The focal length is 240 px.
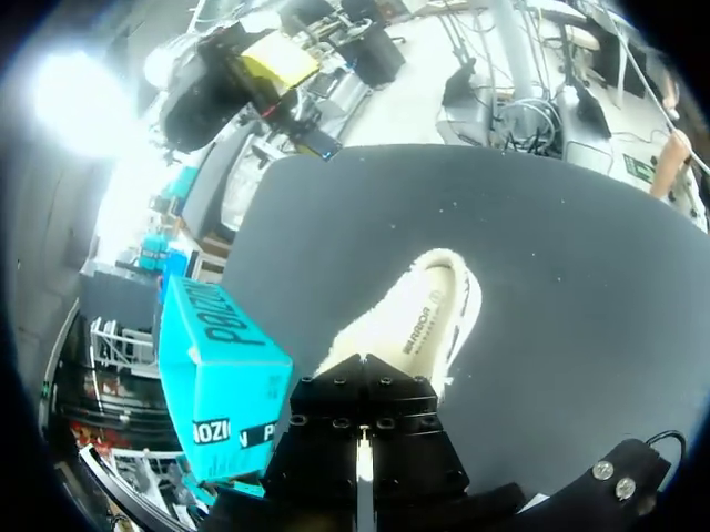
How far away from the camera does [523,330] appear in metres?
0.184

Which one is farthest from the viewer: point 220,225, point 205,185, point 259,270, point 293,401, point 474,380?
point 205,185

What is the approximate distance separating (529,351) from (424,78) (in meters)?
2.051

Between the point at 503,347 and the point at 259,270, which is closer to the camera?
the point at 503,347

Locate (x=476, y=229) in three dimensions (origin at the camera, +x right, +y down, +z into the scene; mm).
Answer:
(126, -48, 235)

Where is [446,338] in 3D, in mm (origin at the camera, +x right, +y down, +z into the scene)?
(65, 50, 168)

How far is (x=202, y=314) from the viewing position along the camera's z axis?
33.6cm

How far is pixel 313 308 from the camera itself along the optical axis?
34.3 cm

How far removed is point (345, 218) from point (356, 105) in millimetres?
1789

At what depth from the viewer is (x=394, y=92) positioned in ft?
4.868

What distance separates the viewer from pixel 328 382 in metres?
0.085

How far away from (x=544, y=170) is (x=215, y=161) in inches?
67.89

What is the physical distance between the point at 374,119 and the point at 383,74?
545 millimetres

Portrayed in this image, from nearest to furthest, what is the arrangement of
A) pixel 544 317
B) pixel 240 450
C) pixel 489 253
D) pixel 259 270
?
pixel 544 317 → pixel 489 253 → pixel 240 450 → pixel 259 270

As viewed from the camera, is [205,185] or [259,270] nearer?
[259,270]

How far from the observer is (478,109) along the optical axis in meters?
0.702

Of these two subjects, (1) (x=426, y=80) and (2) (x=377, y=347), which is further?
(1) (x=426, y=80)

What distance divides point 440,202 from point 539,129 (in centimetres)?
87.8

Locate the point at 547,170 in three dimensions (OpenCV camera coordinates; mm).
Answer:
(220, -123, 193)

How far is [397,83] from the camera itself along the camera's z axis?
149.5cm

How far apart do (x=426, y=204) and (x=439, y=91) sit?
161.7 centimetres

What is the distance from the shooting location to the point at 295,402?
2.85 inches

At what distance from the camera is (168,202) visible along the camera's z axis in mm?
3309
